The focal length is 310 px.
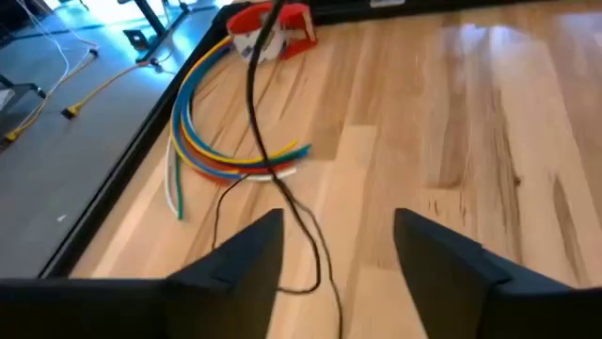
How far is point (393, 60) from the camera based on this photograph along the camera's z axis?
0.406 metres

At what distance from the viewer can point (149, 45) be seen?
2625 mm

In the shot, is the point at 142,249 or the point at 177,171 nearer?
the point at 142,249

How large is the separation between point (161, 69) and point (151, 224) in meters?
2.407

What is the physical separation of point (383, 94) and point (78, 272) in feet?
1.341

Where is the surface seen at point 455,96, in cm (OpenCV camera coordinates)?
(17.2, -8.6, 34.1)

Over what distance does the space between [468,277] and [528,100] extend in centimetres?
33.6

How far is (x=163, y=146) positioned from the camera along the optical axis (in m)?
0.428

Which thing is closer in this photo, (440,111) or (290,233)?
(290,233)

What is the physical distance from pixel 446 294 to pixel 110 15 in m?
4.222

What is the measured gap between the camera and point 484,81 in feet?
1.124

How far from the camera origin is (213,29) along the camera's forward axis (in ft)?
1.838

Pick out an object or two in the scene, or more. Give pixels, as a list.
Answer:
- red tape dispenser [273, 23]

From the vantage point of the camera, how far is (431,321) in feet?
0.255

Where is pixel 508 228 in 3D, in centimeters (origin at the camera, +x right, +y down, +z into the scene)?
(16.8, 4.6, 24.7)

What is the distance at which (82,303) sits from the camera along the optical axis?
0.035m

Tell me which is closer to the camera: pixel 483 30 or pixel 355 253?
pixel 355 253

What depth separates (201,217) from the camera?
0.338 meters
